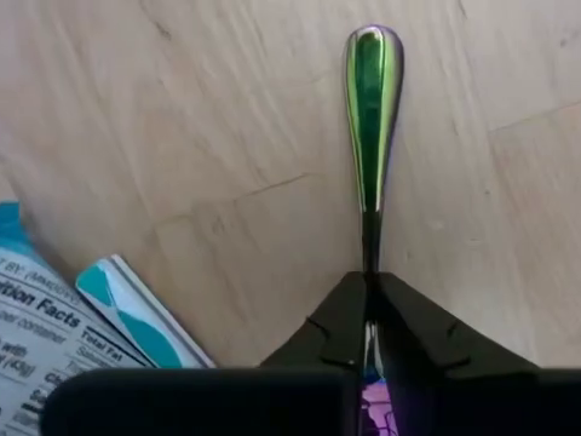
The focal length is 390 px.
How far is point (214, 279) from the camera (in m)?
0.109
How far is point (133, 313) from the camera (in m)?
0.105
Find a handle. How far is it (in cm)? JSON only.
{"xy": [374, 47], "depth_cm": 9.3}
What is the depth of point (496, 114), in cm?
9.6
